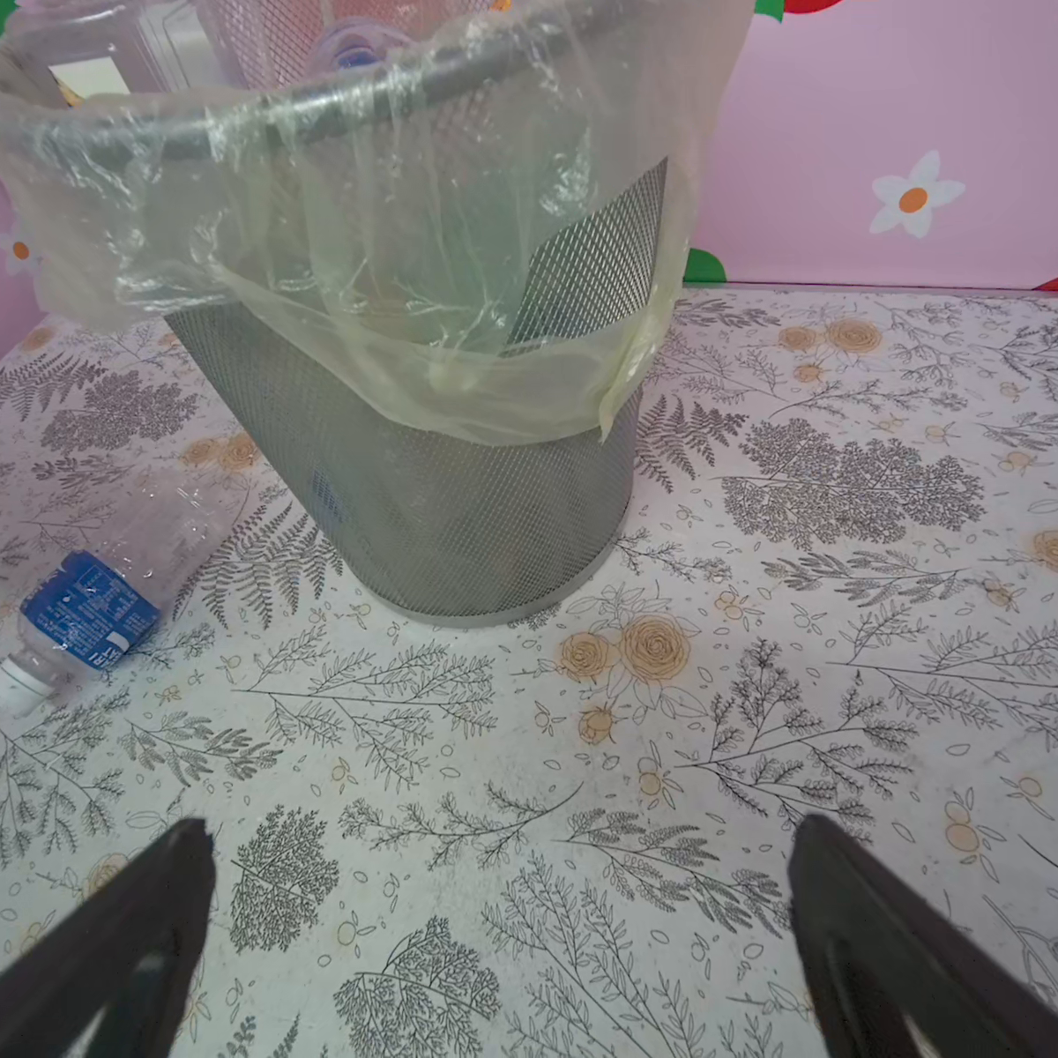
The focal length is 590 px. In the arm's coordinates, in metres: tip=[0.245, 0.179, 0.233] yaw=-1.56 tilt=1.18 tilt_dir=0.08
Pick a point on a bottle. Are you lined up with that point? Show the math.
Bottle: at (92, 611)
Going straight down, the gripper lands at: (576, 981)
Gap right in the image: about -0.278 m
Gap up in the image: about 0.173 m
Image right, in the arm's axes = (cos(yaw), sin(yaw)) = (cos(-1.56), sin(-1.56)) = (0.011, -1.000)
Image up, in the arm's axes = (-sin(yaw), cos(yaw)) = (1.000, 0.011)
Move = gap right * image right + gap up * image up = -0.278 * (0.011, -1.000) + 0.173 * (1.000, 0.011) = (0.170, 0.280) m
Target = tip + move = (0.245, 0.179) + (0.170, 0.280) = (0.415, 0.459) m
Length of the move = sqrt(0.170^2 + 0.280^2) = 0.328 m
Lined up (within 0.02 m)? 0.328 >= 0.02, so no
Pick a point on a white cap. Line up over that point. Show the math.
White cap: at (15, 692)
Going straight down, the gripper lands at: (576, 981)
Gap right in the image: about -0.353 m
Gap up in the image: about 0.149 m
Image right, in the arm's axes = (cos(yaw), sin(yaw)) = (cos(-1.56), sin(-1.56)) = (0.011, -1.000)
Image up, in the arm's axes = (-sin(yaw), cos(yaw)) = (1.000, 0.011)
Move = gap right * image right + gap up * image up = -0.353 * (0.011, -1.000) + 0.149 * (1.000, 0.011) = (0.145, 0.355) m
Target = tip + move = (0.245, 0.179) + (0.145, 0.355) = (0.390, 0.534) m
Length of the move = sqrt(0.145^2 + 0.355^2) = 0.383 m
Already lined up (within 0.02 m)? 0.383 >= 0.02, so no
